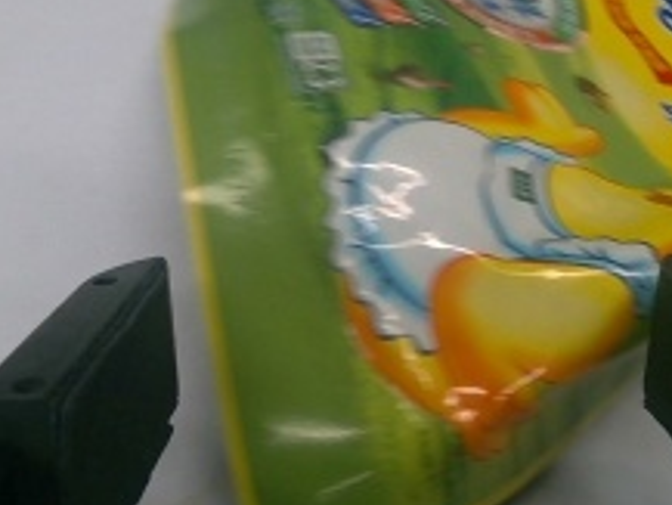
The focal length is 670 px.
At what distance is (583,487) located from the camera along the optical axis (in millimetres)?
115

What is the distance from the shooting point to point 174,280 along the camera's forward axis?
129mm

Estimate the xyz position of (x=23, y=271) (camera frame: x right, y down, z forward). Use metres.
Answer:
(-0.058, 0.003, 0.126)

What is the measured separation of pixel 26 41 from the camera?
0.16 m

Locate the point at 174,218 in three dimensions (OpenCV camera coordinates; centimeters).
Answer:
(-3.2, -0.7, 13.6)

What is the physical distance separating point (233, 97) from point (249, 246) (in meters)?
0.03

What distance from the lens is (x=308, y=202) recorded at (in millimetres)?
108

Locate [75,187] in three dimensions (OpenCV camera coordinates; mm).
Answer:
(-53, -13, 137)

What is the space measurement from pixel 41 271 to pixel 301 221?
0.178 ft

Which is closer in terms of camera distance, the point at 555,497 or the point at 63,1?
the point at 555,497

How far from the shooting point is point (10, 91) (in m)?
0.15

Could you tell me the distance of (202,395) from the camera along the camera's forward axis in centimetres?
11.3

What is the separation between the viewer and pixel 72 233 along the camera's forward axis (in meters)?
0.13

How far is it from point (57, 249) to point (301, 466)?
6.8 centimetres

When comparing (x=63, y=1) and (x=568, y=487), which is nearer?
(x=568, y=487)

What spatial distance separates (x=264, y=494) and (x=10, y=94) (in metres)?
0.11

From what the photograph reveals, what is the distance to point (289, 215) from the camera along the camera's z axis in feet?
0.35

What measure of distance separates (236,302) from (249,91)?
40 millimetres

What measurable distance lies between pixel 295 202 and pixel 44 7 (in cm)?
9.9

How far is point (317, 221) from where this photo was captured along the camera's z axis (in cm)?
10.6
